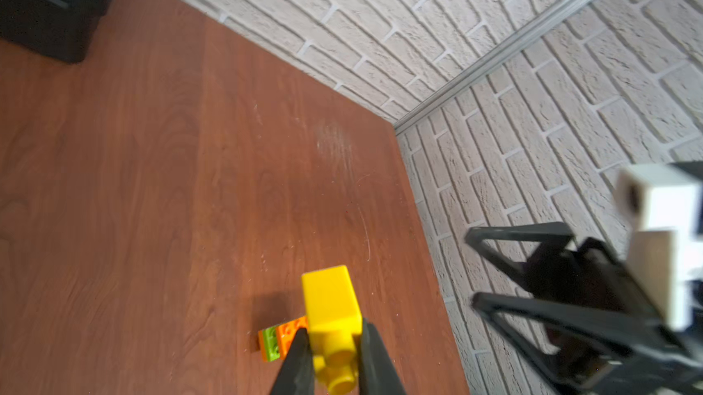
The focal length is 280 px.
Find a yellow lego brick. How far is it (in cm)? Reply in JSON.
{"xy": [328, 290], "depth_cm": 8.0}
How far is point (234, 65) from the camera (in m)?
0.524
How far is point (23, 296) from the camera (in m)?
0.236
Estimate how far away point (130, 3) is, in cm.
43.1
